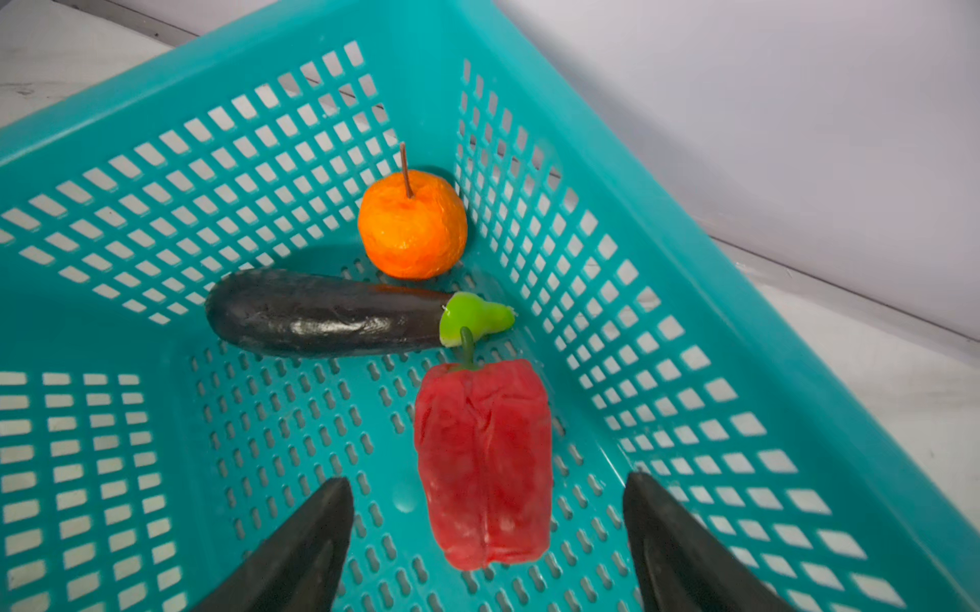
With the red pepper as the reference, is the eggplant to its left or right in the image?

Left

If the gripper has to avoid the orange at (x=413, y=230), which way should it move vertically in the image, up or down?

Down

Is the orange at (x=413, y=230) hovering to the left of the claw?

Yes

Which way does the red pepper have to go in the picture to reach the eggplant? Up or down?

Up

